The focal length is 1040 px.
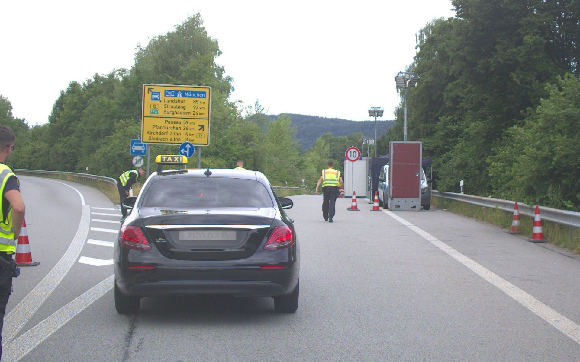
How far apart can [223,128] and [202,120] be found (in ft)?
32.2

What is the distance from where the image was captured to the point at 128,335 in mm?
9243

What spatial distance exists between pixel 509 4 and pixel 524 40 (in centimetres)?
152

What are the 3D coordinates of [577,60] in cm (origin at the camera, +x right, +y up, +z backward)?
(1165, 469, -4162)

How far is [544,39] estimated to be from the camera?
3824 cm

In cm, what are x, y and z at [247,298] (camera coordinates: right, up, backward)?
(-37, -111, -946)

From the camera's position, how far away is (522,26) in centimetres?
4027

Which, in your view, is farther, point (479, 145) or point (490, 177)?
point (479, 145)

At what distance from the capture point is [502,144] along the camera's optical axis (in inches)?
1591

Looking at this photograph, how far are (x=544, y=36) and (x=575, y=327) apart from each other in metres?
29.9

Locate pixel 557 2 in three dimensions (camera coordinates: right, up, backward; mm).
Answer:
(10355, 6685, -39797)

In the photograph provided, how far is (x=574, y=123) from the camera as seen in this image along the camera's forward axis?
2405 cm

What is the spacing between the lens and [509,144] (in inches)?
1590

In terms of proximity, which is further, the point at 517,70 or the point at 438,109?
the point at 438,109

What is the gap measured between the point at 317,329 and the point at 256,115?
2113 inches

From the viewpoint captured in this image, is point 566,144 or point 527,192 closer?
point 566,144

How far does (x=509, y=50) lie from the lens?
1557 inches

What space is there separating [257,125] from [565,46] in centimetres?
2409

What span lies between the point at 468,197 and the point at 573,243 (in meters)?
19.1

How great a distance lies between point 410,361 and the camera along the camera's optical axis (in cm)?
810

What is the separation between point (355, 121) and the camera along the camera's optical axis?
133ft

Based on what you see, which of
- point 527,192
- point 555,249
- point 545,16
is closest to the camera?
point 555,249

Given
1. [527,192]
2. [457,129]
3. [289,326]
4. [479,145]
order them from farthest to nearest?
[457,129], [479,145], [527,192], [289,326]
